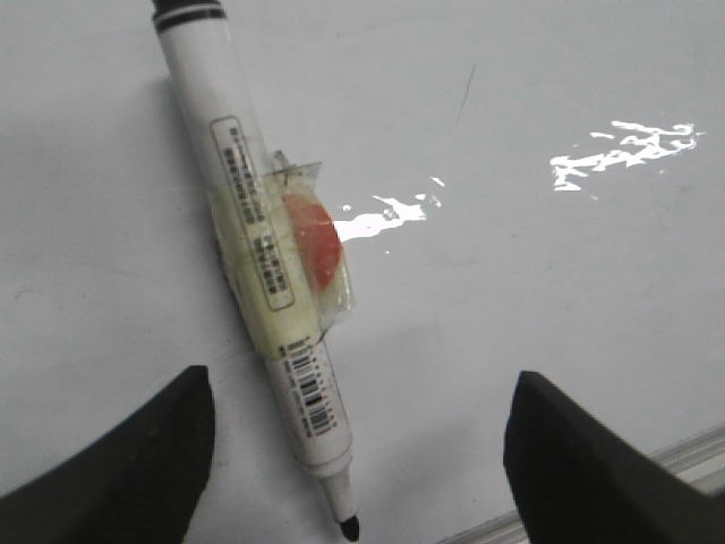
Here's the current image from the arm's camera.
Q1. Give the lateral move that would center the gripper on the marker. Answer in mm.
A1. left 22

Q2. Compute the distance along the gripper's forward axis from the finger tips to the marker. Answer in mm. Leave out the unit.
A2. 18

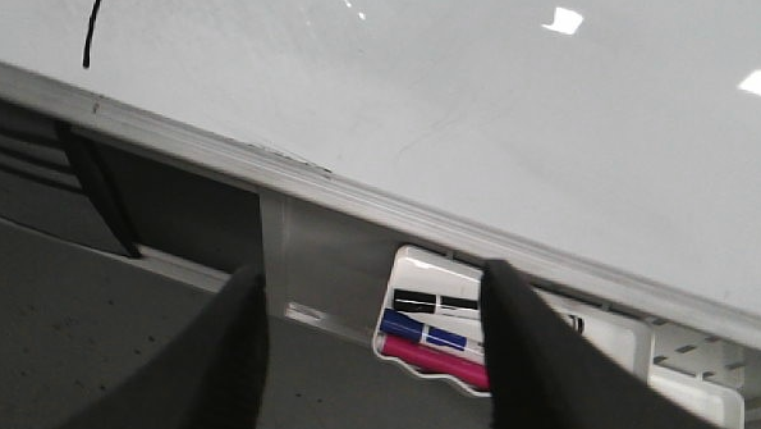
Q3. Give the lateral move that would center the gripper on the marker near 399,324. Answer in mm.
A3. right 23

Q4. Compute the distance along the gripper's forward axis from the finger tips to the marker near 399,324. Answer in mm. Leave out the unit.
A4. 280

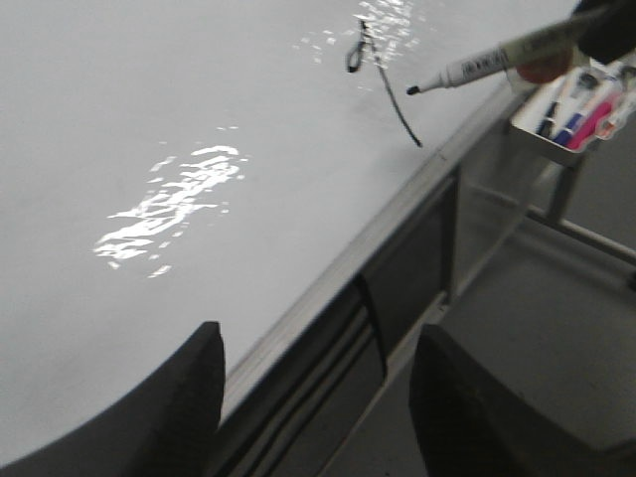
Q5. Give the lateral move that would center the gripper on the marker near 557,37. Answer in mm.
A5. right 126

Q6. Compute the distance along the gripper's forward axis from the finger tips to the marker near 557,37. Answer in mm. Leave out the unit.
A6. 172

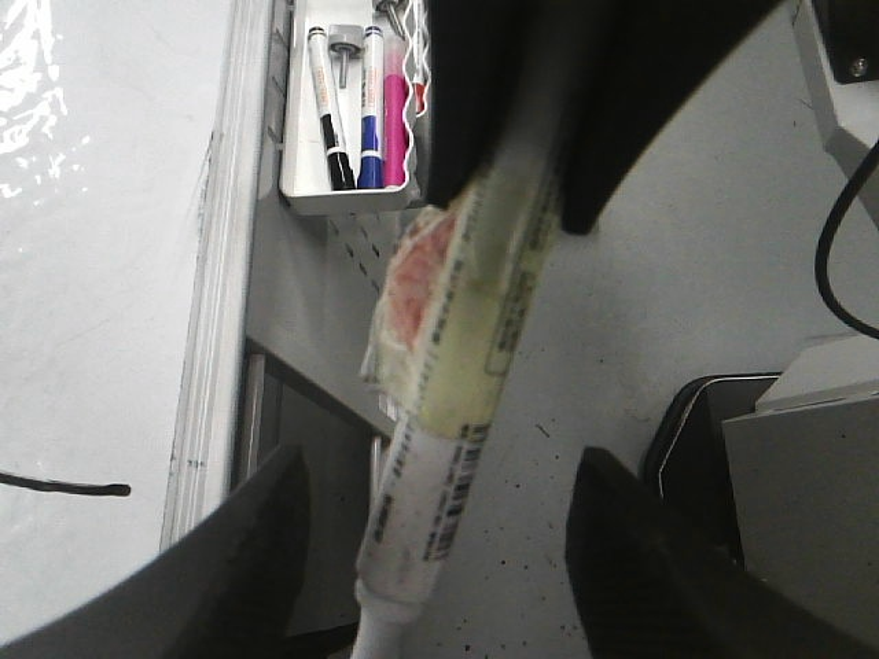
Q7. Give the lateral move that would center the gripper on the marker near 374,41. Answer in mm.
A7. left 41

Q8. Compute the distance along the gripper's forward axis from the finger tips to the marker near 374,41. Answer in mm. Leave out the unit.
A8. 423

